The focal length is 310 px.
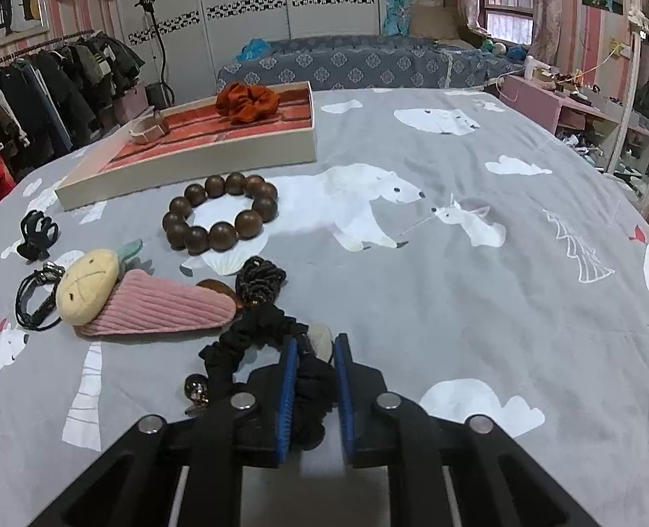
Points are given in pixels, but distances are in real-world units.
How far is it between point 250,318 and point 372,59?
1.654 meters

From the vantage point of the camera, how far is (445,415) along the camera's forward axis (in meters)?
0.110

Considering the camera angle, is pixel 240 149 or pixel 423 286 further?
pixel 240 149

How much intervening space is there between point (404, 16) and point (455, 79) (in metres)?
2.101

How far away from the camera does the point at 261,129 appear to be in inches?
14.18

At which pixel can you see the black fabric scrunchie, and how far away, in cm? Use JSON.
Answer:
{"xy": [258, 339], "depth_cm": 14.2}

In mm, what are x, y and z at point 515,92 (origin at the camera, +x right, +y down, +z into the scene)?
(1126, -993, 1309)

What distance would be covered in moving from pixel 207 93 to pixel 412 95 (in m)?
3.429

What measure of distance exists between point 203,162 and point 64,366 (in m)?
0.220

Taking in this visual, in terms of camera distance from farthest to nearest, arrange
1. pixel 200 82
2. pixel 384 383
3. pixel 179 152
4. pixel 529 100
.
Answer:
pixel 200 82, pixel 529 100, pixel 179 152, pixel 384 383

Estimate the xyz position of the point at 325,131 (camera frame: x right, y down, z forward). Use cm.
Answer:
(0.2, -15.2, 33.0)

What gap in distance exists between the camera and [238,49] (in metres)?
2.705

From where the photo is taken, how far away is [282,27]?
8.546ft

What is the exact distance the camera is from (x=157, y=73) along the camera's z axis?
2.630 meters

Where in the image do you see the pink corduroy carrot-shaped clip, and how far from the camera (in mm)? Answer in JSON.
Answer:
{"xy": [155, 307], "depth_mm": 144}

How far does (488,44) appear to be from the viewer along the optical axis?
6.747 ft

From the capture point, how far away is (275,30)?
2.614 meters

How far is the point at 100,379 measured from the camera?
13.0 cm

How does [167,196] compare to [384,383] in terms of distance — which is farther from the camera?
[167,196]
